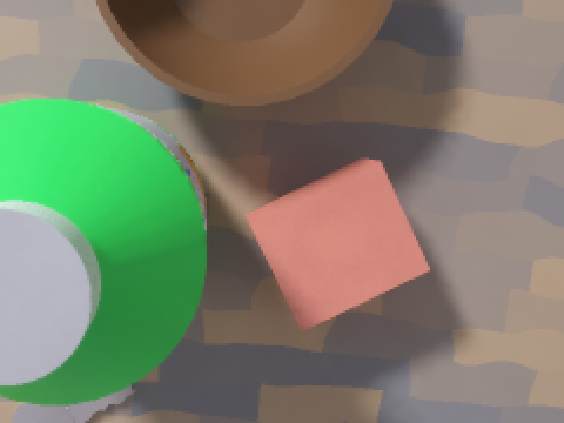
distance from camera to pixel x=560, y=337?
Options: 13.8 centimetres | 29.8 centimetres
29.8 centimetres
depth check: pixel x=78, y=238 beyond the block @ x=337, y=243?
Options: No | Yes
No
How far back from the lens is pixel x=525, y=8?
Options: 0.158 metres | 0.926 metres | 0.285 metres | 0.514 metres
0.285 metres
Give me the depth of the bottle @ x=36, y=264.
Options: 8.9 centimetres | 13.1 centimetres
13.1 centimetres
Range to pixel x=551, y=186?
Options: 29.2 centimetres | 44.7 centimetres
29.2 centimetres
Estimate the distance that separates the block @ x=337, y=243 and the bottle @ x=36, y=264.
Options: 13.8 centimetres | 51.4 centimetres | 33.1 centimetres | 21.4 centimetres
13.8 centimetres
